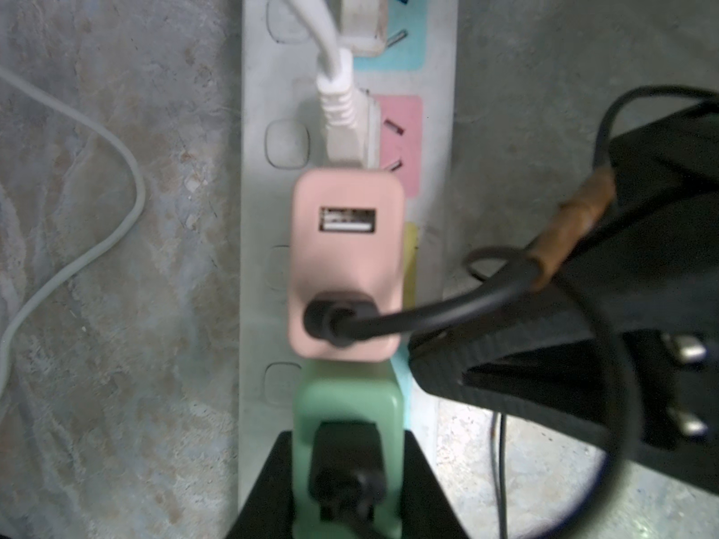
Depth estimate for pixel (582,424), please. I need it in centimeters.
8.4

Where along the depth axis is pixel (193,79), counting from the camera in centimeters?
13.5

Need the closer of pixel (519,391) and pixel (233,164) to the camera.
pixel (519,391)

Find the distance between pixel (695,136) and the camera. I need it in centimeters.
7.4

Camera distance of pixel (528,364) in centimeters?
9.5

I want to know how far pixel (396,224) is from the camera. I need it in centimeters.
7.1

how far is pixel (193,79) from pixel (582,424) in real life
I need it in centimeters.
18.9

